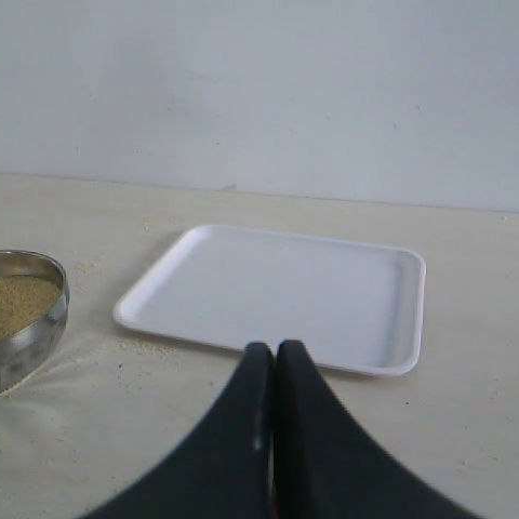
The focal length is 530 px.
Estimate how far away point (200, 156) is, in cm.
71.7
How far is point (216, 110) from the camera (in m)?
0.678
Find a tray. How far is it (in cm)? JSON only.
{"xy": [228, 287], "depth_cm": 52.2}
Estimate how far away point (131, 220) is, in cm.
65.9
